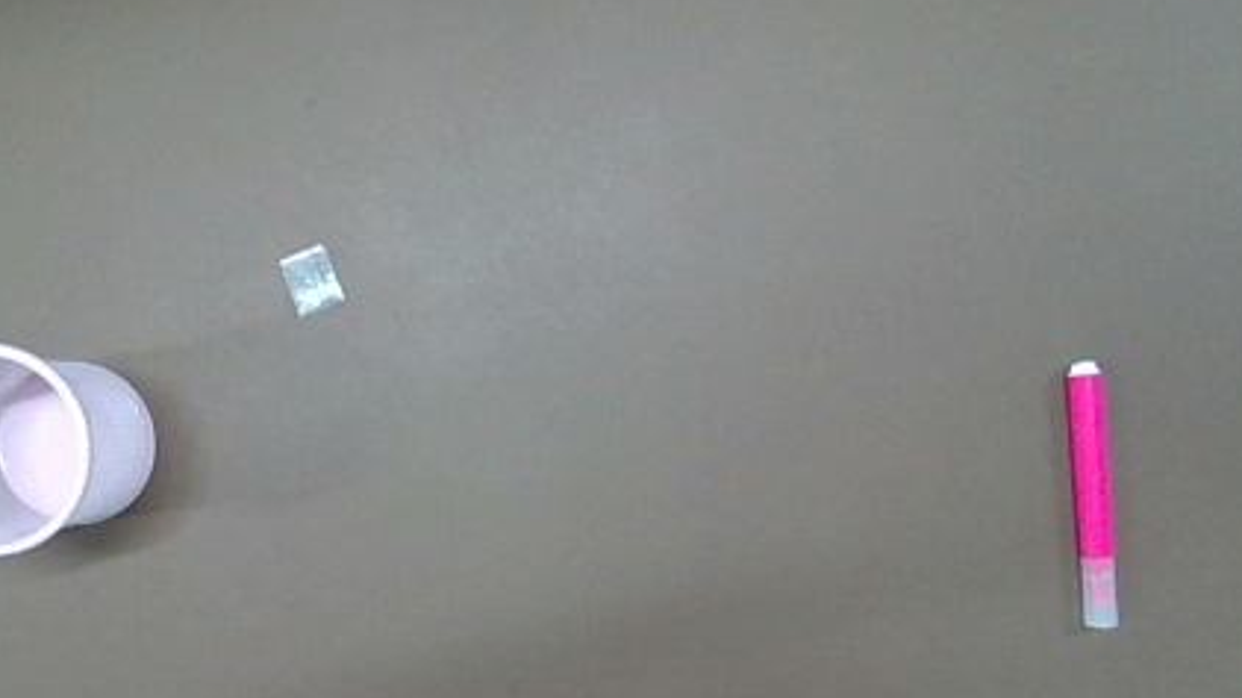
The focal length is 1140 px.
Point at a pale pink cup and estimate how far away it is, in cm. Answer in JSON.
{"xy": [13, 446], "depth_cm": 55.6}
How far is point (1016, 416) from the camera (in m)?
0.56
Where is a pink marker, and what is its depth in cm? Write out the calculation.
Pixel: (1087, 502)
Opposite edges: (1083, 363), (1102, 627)
Apparent span = sqrt((1102 - 1083)^2 + (627 - 363)^2) = 265 px
Actual span ≈ 13.2 cm
Depth = focal length * actual span / apparent span = 1140 * 13.2 / 265 = 56.8 cm
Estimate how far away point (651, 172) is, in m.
0.56
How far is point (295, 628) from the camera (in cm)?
57.8
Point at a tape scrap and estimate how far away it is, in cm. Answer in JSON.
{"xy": [316, 281], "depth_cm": 56.4}
